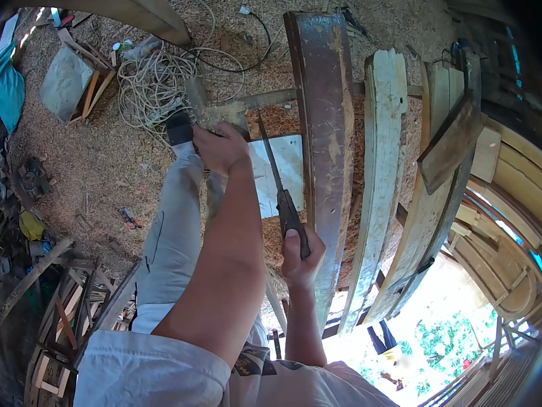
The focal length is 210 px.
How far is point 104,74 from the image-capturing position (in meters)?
0.556

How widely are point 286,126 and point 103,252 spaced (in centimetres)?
164.8

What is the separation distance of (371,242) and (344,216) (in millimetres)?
232

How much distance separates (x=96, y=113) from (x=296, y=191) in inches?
42.27

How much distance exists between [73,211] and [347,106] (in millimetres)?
1665

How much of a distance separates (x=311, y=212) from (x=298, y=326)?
12.14 inches

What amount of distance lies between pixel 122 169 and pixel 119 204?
27.0 centimetres

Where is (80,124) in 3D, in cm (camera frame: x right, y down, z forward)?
(-103.0, -45.0, 71.6)

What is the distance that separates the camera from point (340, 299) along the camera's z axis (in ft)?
7.229

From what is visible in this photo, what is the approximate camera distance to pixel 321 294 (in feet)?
2.769

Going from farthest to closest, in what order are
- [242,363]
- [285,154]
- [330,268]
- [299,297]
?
[330,268]
[285,154]
[299,297]
[242,363]

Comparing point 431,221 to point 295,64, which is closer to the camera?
point 295,64

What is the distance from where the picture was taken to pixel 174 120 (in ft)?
2.725

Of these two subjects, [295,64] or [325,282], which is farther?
[325,282]

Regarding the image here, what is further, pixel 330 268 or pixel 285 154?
pixel 330 268

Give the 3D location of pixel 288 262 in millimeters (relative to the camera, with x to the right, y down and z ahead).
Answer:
(28, 91, 313)

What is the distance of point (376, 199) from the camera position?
0.609 metres

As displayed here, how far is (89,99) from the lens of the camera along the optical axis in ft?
1.930

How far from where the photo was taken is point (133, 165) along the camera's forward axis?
37.55 inches

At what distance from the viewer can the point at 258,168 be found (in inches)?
19.44

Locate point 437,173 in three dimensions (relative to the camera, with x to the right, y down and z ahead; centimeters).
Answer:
(58.7, -10.8, 55.1)

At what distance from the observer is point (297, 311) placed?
0.339 metres

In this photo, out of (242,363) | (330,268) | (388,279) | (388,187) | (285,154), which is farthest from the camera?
(388,279)
